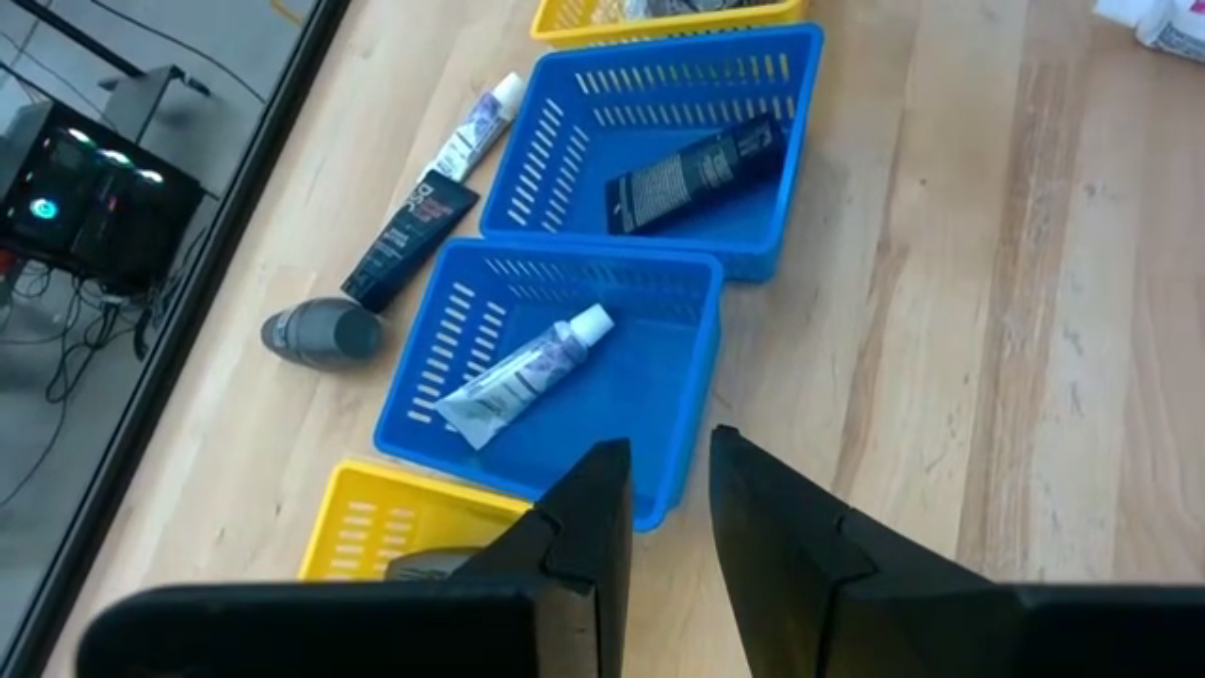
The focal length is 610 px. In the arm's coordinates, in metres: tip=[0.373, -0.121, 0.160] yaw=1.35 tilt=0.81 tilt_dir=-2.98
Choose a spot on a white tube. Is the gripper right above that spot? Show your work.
White tube: at (482, 405)
Going straight down, the gripper lands at: (780, 531)
Offset right in the image ≈ -0.140 m
Offset up in the image ≈ 0.065 m
Image right, in the arm's axes = (cos(yaw), sin(yaw)) = (cos(1.35), sin(1.35)) = (0.219, 0.976)
Image up, in the arm's axes = (-sin(yaw), cos(yaw)) = (-0.976, 0.219)
Move = offset right · image right + offset up · image up = -0.140 · (0.219, 0.976) + 0.065 · (-0.976, 0.219) = (-0.094, -0.122) m
Goal = tip + move = (0.373, -0.121) + (-0.094, -0.122) = (0.279, -0.243) m
Distance to move = √((-0.094)² + (-0.122)²) = 0.154 m
Lined up (within 0.02 m)? 0.154 ≥ 0.02, so no
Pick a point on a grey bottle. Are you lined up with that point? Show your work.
Grey bottle: at (324, 332)
Going straight down, the gripper lands at: (780, 531)
Offset right in the image ≈ -0.245 m
Offset up in the image ≈ 0.117 m
Image right, in the arm's axes = (cos(yaw), sin(yaw)) = (cos(1.35), sin(1.35)) = (0.219, 0.976)
Image up, in the arm's axes = (-sin(yaw), cos(yaw)) = (-0.976, 0.219)
Move = offset right · image right + offset up · image up = -0.245 · (0.219, 0.976) + 0.117 · (-0.976, 0.219) = (-0.168, -0.213) m
Goal = tip + move = (0.373, -0.121) + (-0.168, -0.213) = (0.205, -0.334) m
Distance to move = √((-0.168)² + (-0.213)²) = 0.271 m
Lined up (within 0.02 m)? 0.271 ≥ 0.02, so no
